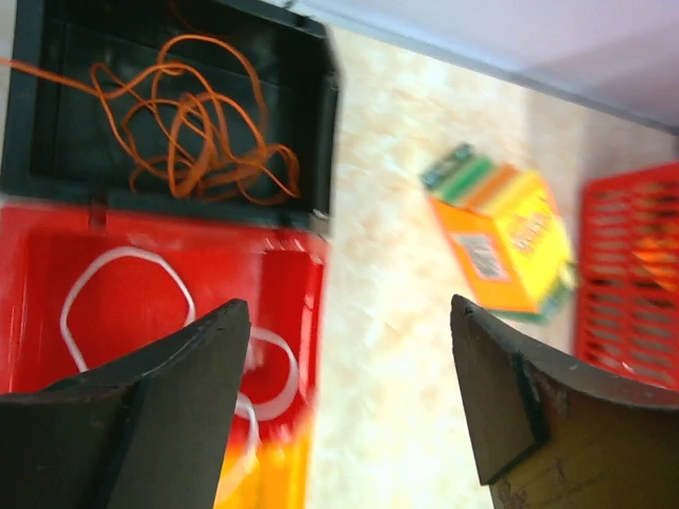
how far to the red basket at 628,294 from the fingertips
43.0 cm.
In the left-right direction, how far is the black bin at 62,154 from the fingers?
Left: 16.7 cm.
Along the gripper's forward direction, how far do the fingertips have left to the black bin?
11.6 cm.
